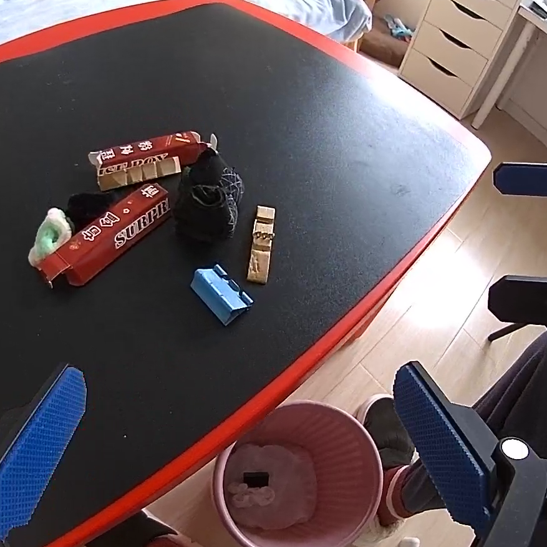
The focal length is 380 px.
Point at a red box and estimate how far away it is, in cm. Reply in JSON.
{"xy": [143, 209], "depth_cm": 23.1}
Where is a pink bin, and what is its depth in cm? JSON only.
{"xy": [337, 442], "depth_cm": 48.8}
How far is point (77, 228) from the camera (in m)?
0.23
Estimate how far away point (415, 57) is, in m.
1.35
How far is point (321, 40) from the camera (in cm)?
45.9
